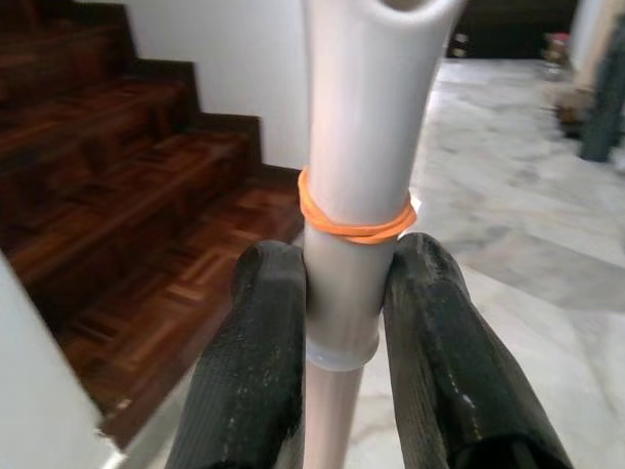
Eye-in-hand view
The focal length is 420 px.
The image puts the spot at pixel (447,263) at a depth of 3 in.
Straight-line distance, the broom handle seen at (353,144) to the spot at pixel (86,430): 32 in.
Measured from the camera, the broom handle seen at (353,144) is 3 in away.
